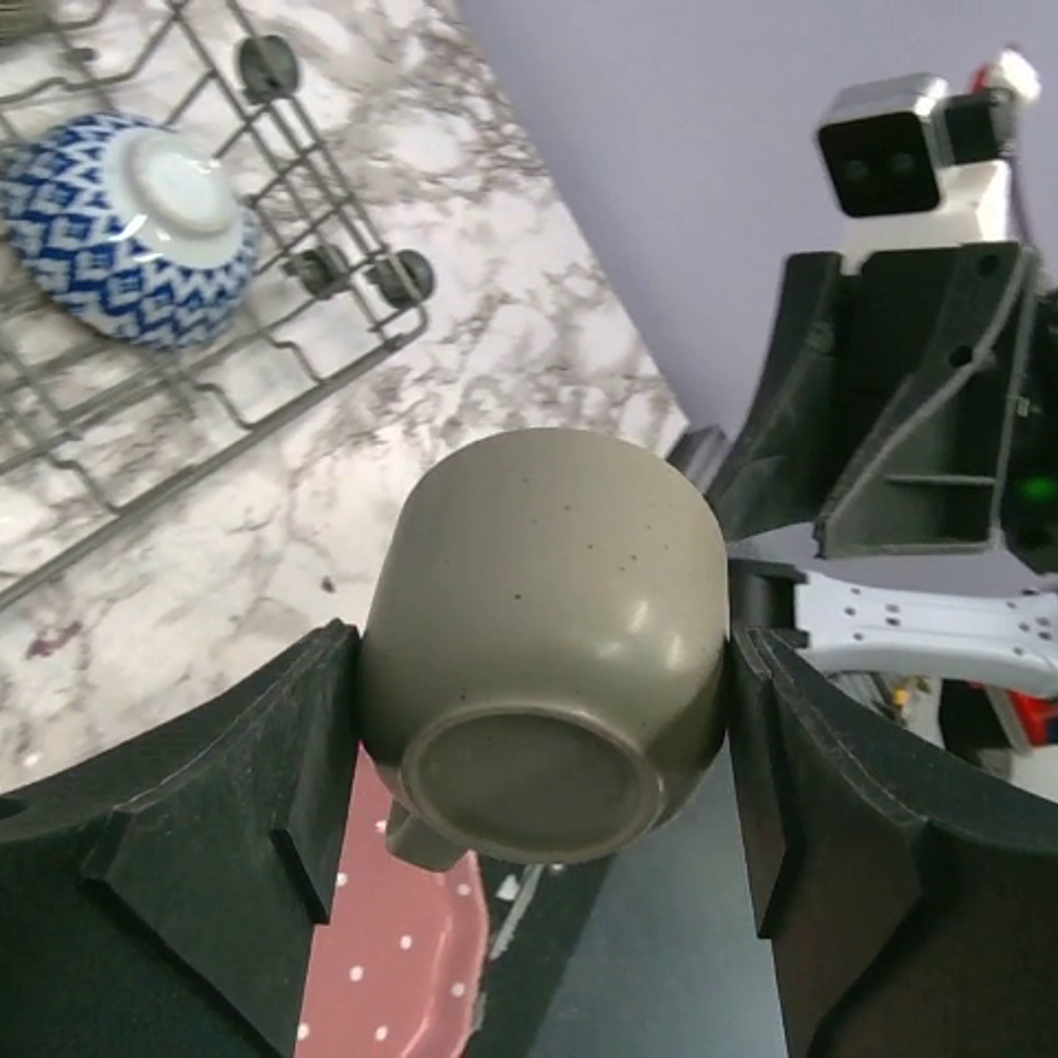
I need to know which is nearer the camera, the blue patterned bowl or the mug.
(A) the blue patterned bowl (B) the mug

B

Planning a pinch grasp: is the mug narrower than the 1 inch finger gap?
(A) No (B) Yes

A

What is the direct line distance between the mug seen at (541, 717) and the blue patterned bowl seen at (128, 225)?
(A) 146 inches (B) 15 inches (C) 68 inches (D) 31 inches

B

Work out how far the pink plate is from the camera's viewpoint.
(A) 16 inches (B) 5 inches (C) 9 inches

A

